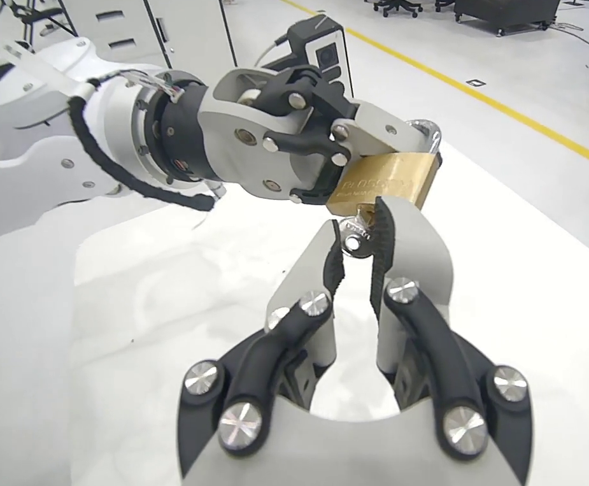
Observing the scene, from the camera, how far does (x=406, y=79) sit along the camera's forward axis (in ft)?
7.662

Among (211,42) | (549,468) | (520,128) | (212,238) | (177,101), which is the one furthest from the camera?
(211,42)

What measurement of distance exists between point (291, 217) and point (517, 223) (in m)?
0.315

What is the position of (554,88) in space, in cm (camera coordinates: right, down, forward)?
(206.3, -123.0, 195.5)

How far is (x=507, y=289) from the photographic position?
0.314 metres

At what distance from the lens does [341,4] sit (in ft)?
12.991

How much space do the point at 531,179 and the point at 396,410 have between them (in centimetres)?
170.2

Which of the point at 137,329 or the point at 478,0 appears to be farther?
the point at 478,0

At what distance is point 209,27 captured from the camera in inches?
75.41

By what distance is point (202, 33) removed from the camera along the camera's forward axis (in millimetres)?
1926

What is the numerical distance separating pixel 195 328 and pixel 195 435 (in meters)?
0.304

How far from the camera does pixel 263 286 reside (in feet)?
1.256

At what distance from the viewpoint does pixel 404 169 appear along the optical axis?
0.147 metres

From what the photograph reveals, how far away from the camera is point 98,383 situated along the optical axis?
0.347m

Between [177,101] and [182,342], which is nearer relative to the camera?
[177,101]

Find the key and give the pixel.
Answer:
[356, 232]

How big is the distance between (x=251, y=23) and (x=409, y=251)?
14.635 feet

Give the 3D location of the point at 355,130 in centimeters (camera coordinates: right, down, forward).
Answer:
(3.4, -6.0, 15.3)
